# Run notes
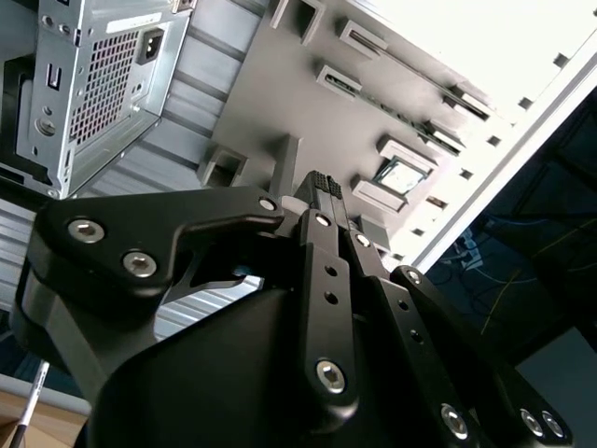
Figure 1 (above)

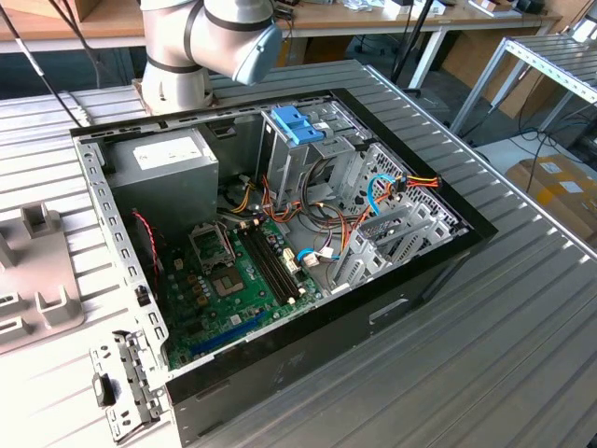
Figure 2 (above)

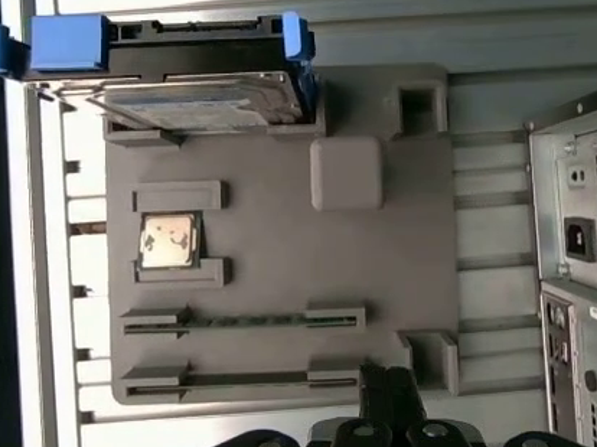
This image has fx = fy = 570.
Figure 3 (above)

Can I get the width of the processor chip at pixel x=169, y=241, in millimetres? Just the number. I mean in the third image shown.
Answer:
34
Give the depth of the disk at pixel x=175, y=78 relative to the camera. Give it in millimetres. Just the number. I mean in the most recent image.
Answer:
214
